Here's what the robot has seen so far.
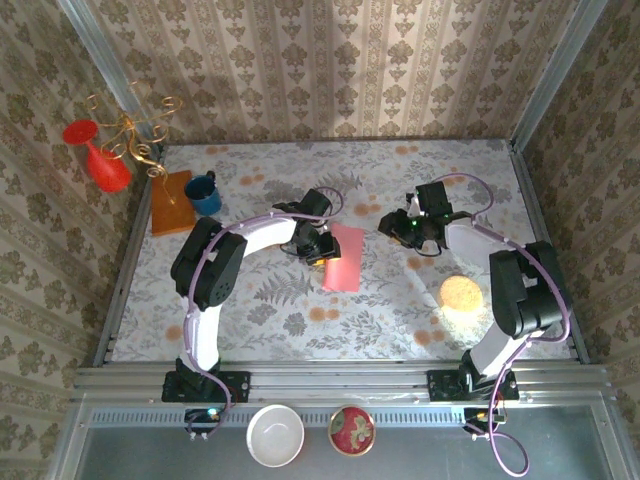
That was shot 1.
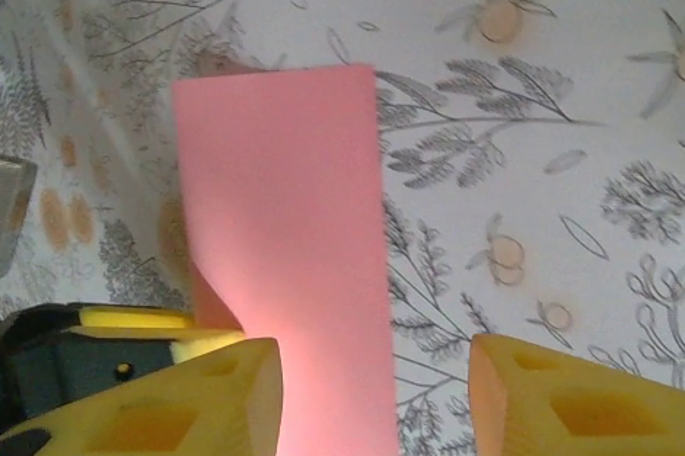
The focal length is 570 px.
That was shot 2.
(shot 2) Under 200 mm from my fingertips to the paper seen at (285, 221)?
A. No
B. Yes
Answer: B.
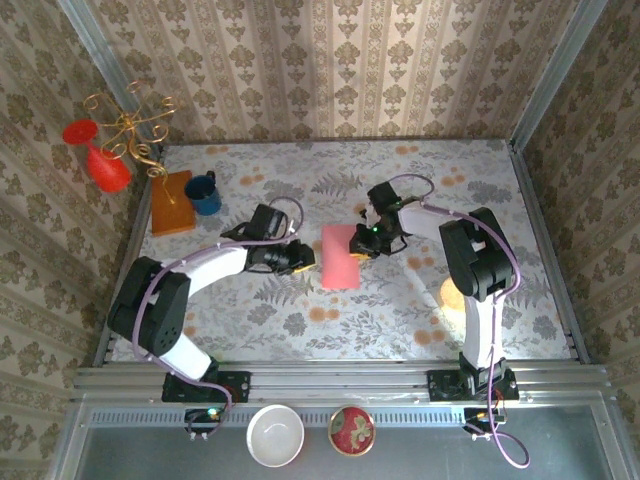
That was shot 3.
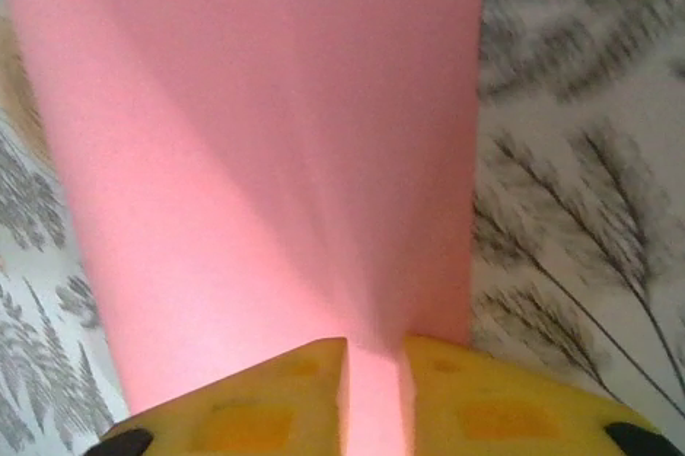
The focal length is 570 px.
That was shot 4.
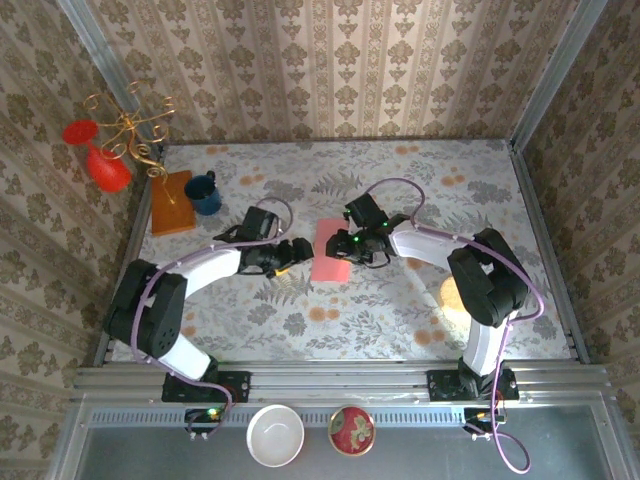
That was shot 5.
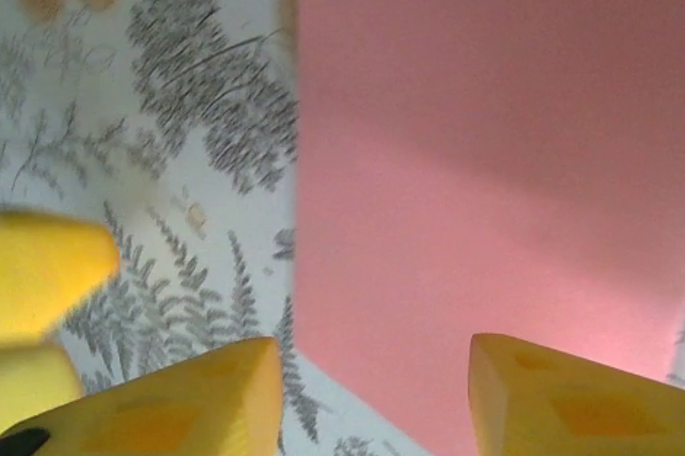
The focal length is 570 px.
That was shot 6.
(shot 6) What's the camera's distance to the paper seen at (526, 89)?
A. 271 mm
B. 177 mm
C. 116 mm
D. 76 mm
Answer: C.
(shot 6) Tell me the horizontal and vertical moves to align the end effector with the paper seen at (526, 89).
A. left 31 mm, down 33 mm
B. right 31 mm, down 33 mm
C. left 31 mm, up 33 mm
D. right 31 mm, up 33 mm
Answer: D.
